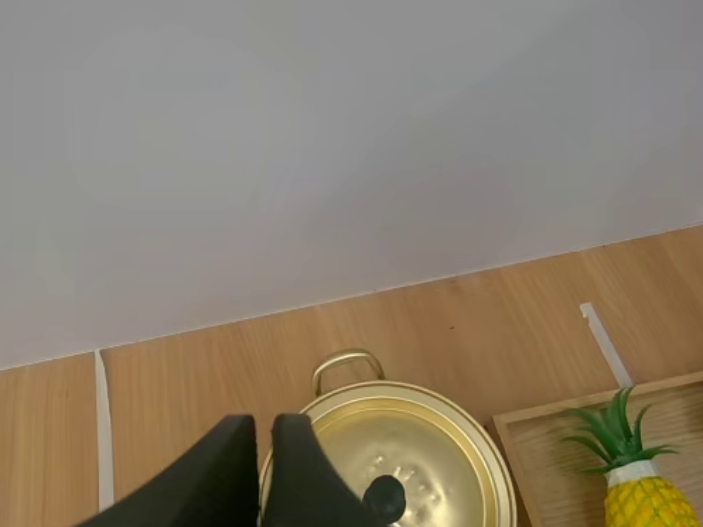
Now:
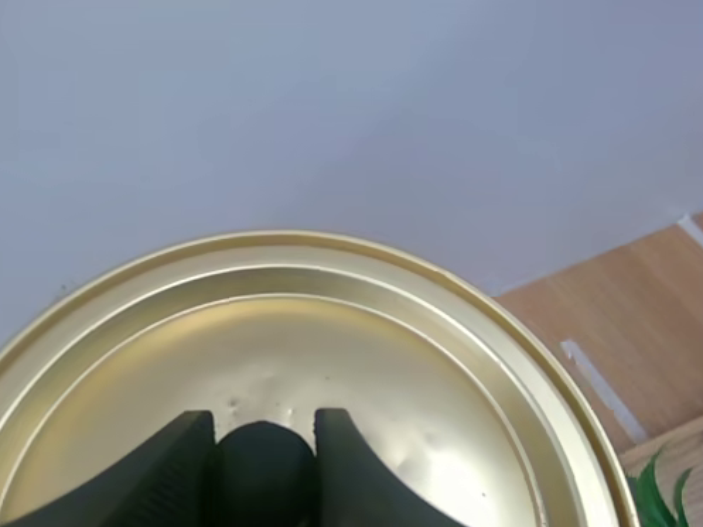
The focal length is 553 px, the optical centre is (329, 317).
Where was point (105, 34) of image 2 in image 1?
[300, 30]
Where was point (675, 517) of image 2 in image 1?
[632, 433]
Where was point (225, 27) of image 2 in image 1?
[372, 33]
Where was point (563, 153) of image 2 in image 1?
[603, 147]
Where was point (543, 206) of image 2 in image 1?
[583, 189]
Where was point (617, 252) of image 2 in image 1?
[646, 240]
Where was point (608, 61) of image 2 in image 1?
[645, 81]
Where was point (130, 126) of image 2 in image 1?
[298, 87]
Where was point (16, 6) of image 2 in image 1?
[258, 11]
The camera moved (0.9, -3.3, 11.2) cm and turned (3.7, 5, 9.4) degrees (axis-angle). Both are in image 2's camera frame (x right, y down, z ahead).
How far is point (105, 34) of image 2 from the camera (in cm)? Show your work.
Match in image 1: (300, 30)
Lens distortion: small
With the camera's turn undone = (300, 30) rotated by (-3.7, -5, -9.4) degrees = (210, 83)
Parallax in x = 210 − 105 = 105 px
Pixels from centre = 210 − 329 = -119 px
Depth = (focal length × move right − pixels from centre × move ahead) / parallax = (553 × 0.9 − (-119) × 11.2) / 105 = (497.7 − (-1332.8)) / 105 = 1830.5 / 105 = 17.4 cm
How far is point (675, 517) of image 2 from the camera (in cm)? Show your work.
Match in image 1: (632, 433)
Lens distortion: small
With the camera's turn undone = (632, 433) rotated by (-3.7, -5, -9.4) degrees = (592, 419)
Parallax in y = 419 − 517 = -98 px
Pixels from centre = 419 − 317 = 102 px
Depth = (focal length × move down − pixels from centre × move ahead) / parallax = (553 × (-3.3) − 102 × 11.2) / (-98) = (-1824.9 − 1142.4) / (-98) = -2967.3 / (-98) = 30.3 cm
